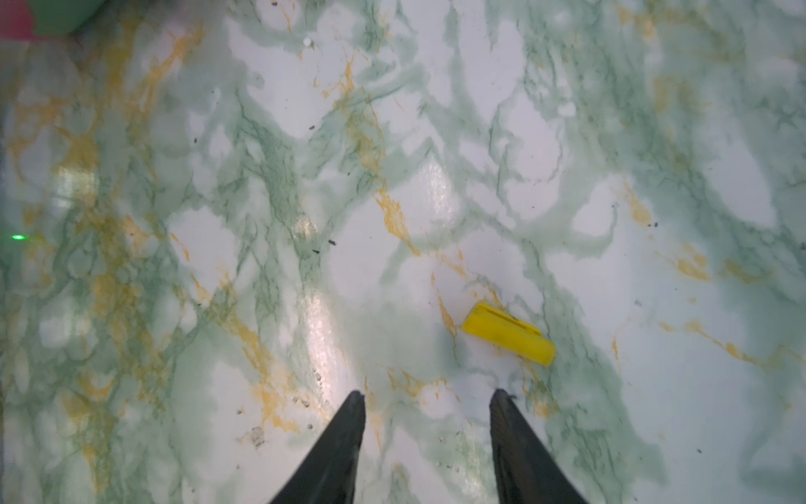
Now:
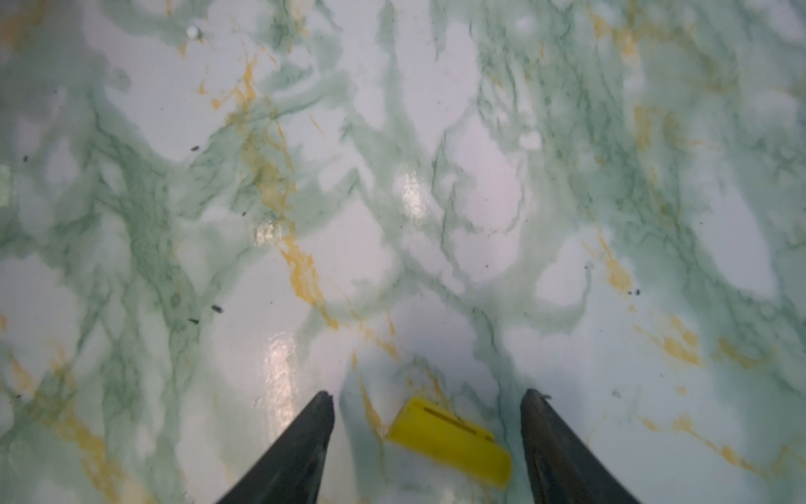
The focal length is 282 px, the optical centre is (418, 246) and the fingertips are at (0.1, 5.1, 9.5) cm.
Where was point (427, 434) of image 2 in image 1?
[490, 326]
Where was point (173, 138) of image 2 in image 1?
[296, 121]
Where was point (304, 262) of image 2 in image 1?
[394, 207]
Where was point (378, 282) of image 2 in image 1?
[449, 221]
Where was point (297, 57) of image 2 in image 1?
[383, 55]
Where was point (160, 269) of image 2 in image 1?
[291, 215]
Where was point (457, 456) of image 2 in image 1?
[513, 345]
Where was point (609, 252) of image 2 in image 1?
[632, 194]
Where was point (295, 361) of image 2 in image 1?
[389, 280]
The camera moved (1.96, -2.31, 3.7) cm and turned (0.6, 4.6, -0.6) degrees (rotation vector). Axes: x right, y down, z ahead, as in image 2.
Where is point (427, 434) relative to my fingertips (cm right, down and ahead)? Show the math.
In image 1: (490, 326)
Lens distortion: small
With the camera's turn undone = (490, 326) rotated by (-0.6, -4.6, 0.6) degrees = (466, 328)
Parallax in y = 328 − 434 = -106 px
Pixels from centre = 328 − 246 = 82 px
Depth = (focal length × move down − pixels from centre × move ahead) ÷ parallax = (282 × (-2.31) − 82 × 3.7) ÷ (-106) = (-651.42 − 303.4) ÷ (-106) = -954.82 ÷ (-106) = 9.0 cm
Right of the camera ≈ 0.3 cm
Down from the camera ≈ 5.6 cm
From the fingertips = (right, down, depth) − fingertips = (0.3, 5.6, 9.0) − (0.1, 5.1, 9.5) = (0.2, 0.5, -0.5) cm
Between the fingers? yes
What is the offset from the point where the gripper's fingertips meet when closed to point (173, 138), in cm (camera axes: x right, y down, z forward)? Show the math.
In image 1: (296, 121)
Lens distortion: small
With the camera's turn undone = (296, 121) rotated by (-0.6, -4.6, 0.6) degrees = (270, 118)
Parallax in x = 270 − 173 = 97 px
Pixels from centre = 270 − 418 = -148 px
Depth = (focal length × move right − pixels from centre × move ahead) ÷ parallax = (282 × 1.96 − (-148) × 3.7) ÷ 97 = (552.72 − (-547.6)) ÷ 97 = 1100.32 ÷ 97 = 11.3 cm
Right of the camera ≈ -9.9 cm
Down from the camera ≈ -4.0 cm
From the fingertips = (right, down, depth) − fingertips = (-9.9, -4.0, 11.3) − (0.1, 5.1, 9.5) = (-10.0, -9.1, 1.8) cm
Between the fingers? no
